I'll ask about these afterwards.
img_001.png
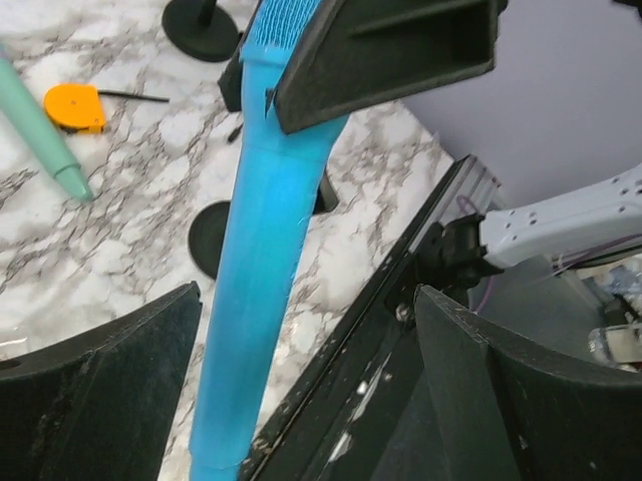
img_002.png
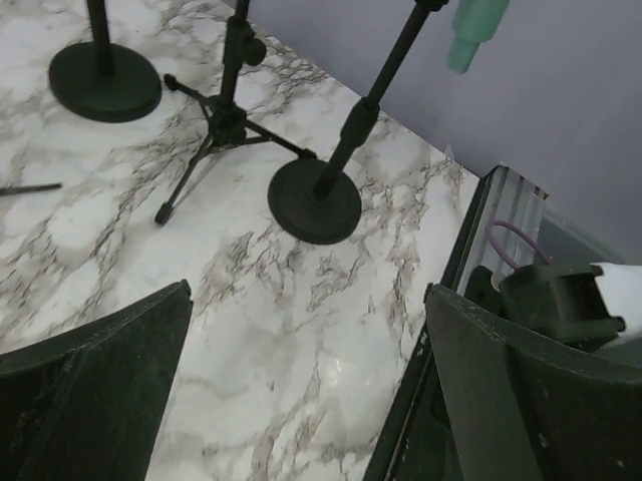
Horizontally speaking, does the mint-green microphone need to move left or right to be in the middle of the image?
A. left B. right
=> A. left
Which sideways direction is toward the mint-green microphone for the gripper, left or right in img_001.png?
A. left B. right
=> A. left
